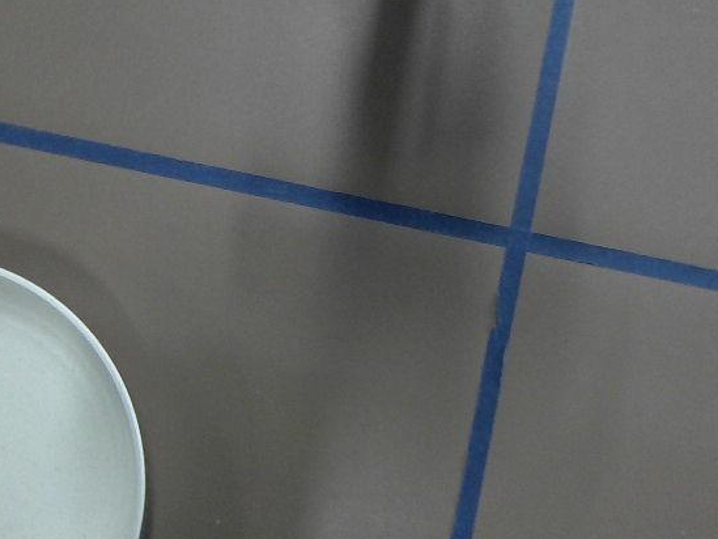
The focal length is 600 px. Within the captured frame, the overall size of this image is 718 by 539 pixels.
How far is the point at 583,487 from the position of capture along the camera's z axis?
0.296 metres

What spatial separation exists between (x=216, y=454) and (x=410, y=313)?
116 millimetres

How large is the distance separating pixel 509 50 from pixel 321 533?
25.3cm

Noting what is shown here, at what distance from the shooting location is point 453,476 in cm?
29.5

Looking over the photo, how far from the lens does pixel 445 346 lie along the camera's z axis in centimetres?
29.6

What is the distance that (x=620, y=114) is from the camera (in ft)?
0.978

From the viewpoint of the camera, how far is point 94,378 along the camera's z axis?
283mm

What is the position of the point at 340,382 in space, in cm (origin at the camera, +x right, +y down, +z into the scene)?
(-0.9, 5.5, 29.6)

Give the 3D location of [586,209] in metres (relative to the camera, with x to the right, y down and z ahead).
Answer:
(0.111, -0.029, 0.297)

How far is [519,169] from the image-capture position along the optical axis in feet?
0.975

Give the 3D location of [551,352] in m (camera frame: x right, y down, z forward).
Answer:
(0.093, 0.040, 0.296)

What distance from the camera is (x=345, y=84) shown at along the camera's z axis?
0.977 ft

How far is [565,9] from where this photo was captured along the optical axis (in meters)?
0.298

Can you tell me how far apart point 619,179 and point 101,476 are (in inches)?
11.30

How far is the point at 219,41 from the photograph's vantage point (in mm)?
298

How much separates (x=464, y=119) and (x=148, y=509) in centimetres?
24.5

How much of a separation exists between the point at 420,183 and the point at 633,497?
0.600 feet

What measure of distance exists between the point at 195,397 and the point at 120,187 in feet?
0.359
